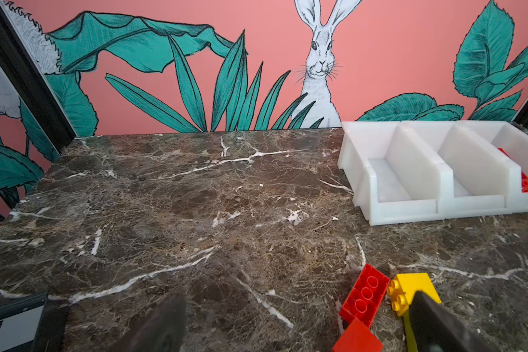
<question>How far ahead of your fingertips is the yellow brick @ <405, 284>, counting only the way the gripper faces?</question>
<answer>4.6 inches</answer>
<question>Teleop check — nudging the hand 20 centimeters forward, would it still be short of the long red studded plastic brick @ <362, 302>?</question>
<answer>No</answer>
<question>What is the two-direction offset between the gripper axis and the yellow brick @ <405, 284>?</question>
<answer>Right 4.9 inches / down 5.3 inches</answer>
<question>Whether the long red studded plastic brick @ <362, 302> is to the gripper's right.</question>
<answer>Yes</answer>
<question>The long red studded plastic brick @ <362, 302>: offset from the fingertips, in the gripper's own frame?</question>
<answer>Right 2.8 inches / down 5.5 inches / forward 3.9 inches</answer>
